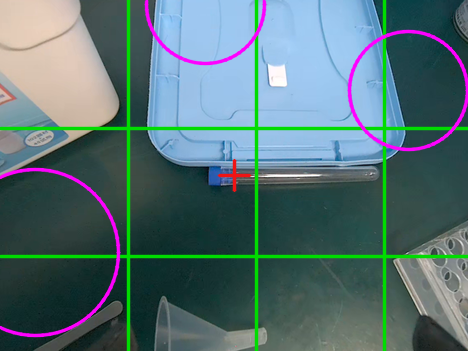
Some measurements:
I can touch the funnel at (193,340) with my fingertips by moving six centimetres to the left, eleven centimetres down and seven centimetres forward.
